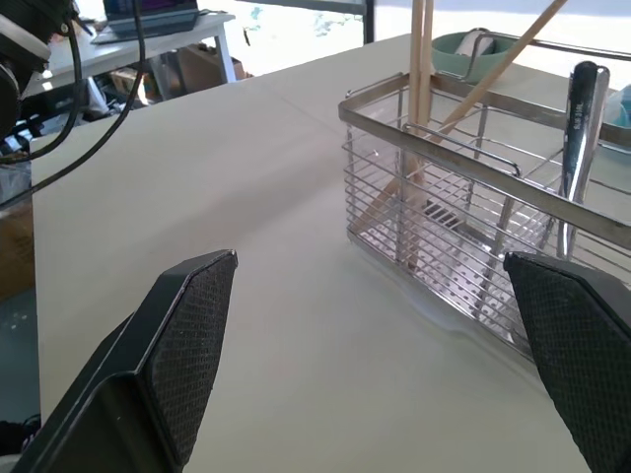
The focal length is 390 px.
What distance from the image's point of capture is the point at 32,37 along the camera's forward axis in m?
0.29

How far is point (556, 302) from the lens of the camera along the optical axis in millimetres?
80

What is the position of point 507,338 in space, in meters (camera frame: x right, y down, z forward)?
(0.138, 0.072, 0.273)

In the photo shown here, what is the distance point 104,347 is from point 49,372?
306 mm

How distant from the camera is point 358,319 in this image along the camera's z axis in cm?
30.6

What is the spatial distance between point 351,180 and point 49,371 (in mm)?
281

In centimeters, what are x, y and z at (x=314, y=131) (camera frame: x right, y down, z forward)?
(0.5, -14.8, 55.0)

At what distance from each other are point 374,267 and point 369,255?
0.01m

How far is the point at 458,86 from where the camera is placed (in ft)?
0.90

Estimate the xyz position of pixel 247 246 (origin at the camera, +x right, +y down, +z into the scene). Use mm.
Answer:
(-61, 10, 379)

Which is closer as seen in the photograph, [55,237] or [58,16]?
[58,16]

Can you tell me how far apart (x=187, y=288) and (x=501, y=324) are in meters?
0.25

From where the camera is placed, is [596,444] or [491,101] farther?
[491,101]

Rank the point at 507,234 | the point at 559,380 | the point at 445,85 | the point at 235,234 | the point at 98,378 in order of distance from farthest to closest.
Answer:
1. the point at 235,234
2. the point at 445,85
3. the point at 507,234
4. the point at 559,380
5. the point at 98,378

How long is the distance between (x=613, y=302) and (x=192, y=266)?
3.08 inches

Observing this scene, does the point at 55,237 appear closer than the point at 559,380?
No

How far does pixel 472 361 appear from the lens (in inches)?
10.63

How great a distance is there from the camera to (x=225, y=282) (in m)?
0.09

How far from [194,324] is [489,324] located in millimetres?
264

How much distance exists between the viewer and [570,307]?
7.5 centimetres

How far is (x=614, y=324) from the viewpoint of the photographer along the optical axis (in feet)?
0.21

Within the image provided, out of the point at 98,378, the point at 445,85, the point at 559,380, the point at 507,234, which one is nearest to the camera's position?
the point at 98,378

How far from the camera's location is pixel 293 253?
36.8 centimetres
